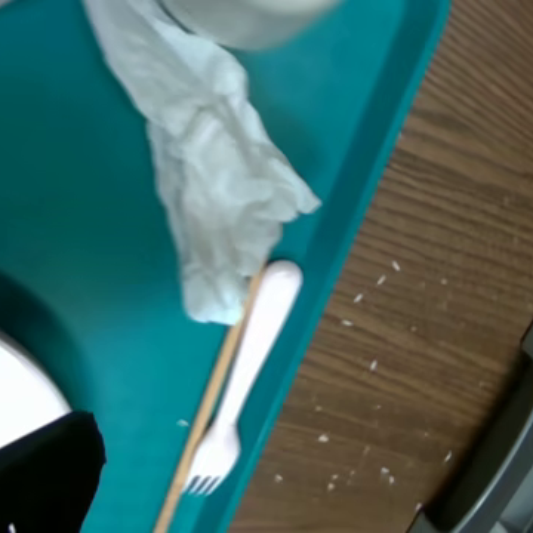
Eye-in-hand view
Operator: pointing at the teal tray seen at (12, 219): required horizontal and vertical move
Robot: That's 5 in to the left and 0 in up.
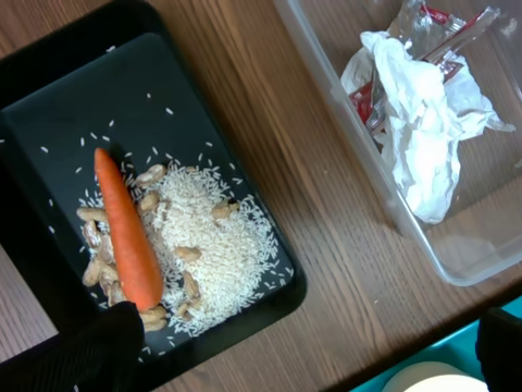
Operator: pointing at the black tray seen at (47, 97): required horizontal and vertical move
Robot: That's 9 in to the left and 1 in up.
